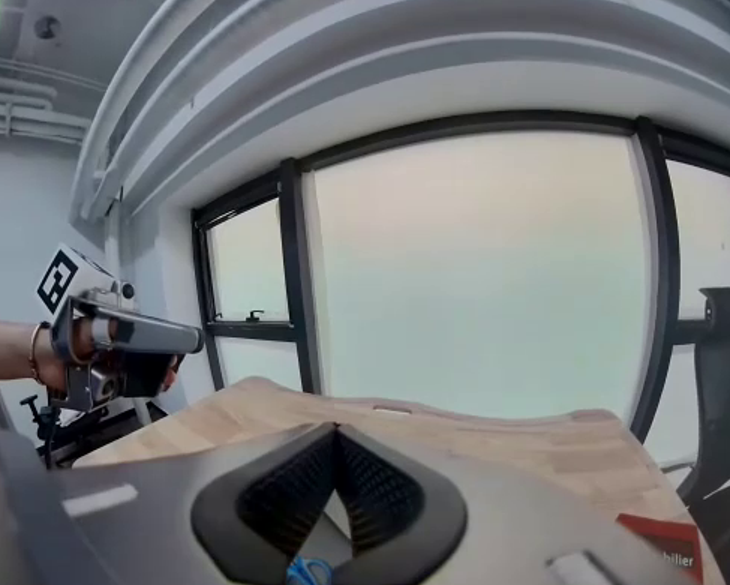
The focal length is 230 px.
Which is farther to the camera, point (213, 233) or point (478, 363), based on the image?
point (213, 233)

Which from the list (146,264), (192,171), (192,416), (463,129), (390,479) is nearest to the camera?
(390,479)

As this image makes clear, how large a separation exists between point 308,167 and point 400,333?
92.8cm

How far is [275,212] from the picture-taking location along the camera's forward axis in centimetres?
116.8

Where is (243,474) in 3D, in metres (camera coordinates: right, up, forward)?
(-0.038, -0.058, 0.053)

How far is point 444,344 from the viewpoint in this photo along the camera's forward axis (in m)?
0.94

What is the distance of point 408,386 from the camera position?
1.01 m

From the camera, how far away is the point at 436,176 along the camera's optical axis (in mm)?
905

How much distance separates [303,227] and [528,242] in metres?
0.99

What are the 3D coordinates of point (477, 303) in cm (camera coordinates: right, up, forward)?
(45.7, -4.0, 88.5)

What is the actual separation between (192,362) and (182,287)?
543 mm

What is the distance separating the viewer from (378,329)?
1.04 meters

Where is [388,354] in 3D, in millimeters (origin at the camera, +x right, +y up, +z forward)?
(116, -289, 1035)

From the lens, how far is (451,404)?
94.0 cm

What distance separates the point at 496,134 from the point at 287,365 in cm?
154.1

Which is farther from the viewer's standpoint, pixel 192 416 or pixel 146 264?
pixel 146 264

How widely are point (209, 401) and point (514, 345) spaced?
1.24 m

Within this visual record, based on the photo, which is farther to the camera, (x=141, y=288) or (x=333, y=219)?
(x=141, y=288)

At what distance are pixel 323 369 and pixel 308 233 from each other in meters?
0.73

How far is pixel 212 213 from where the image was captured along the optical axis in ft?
4.28

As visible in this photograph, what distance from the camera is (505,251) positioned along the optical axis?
32.88 inches

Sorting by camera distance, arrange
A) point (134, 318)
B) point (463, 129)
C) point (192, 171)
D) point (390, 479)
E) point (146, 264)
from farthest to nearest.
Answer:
point (146, 264)
point (192, 171)
point (463, 129)
point (134, 318)
point (390, 479)

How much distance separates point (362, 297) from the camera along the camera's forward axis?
1.06 metres
